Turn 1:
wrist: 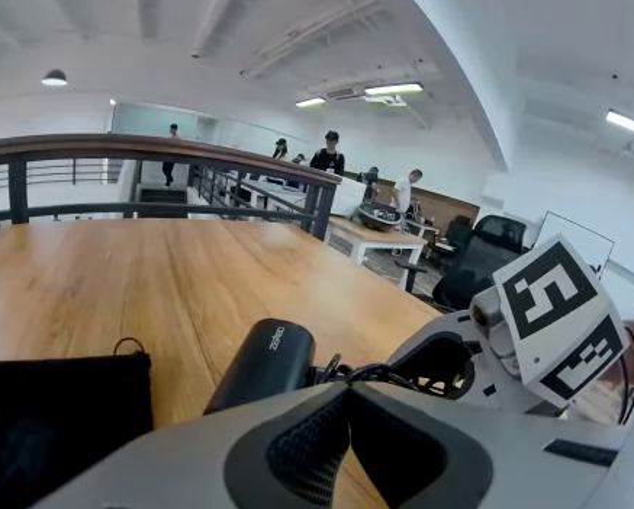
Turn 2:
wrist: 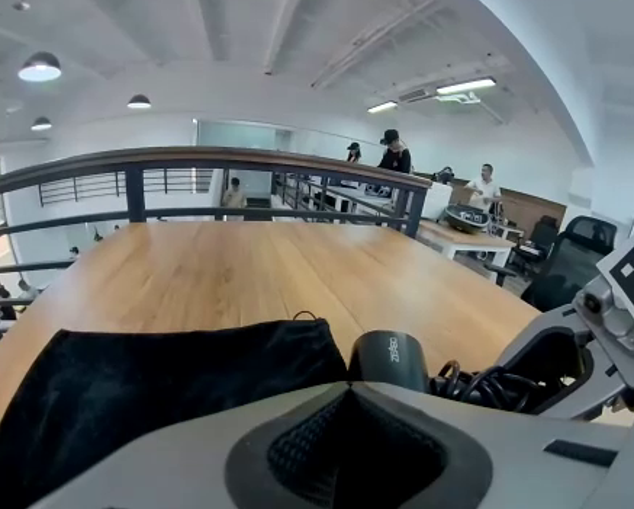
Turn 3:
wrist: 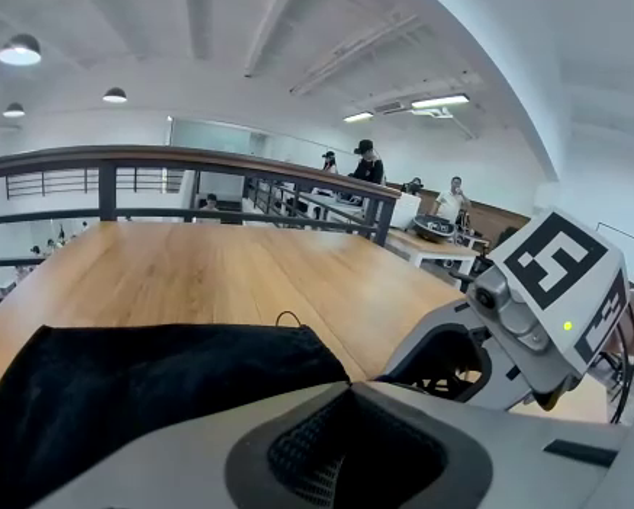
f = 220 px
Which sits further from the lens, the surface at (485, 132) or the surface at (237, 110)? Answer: The surface at (237, 110).
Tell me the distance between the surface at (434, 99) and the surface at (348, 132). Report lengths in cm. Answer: 299.8 cm.
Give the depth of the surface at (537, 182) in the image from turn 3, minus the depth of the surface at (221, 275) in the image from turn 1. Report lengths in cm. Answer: 225.5 cm.
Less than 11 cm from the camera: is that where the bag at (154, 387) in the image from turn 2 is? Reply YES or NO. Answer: NO.
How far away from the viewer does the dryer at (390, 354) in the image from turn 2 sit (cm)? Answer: 13.0 cm.
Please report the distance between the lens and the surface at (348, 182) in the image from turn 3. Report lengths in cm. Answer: 99.2 cm.
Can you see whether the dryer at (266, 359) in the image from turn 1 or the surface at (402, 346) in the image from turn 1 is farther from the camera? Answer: The surface at (402, 346) in the image from turn 1.
